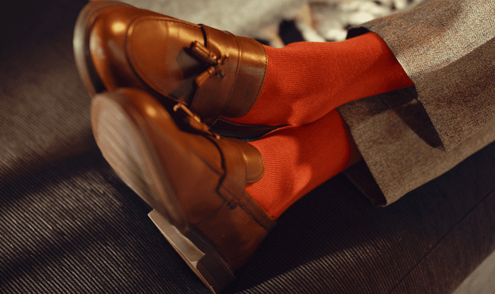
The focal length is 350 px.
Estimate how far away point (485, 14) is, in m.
0.442
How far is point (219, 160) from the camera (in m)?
0.350
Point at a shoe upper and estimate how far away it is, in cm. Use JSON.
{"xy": [204, 179], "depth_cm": 33.8}
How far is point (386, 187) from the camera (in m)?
0.473
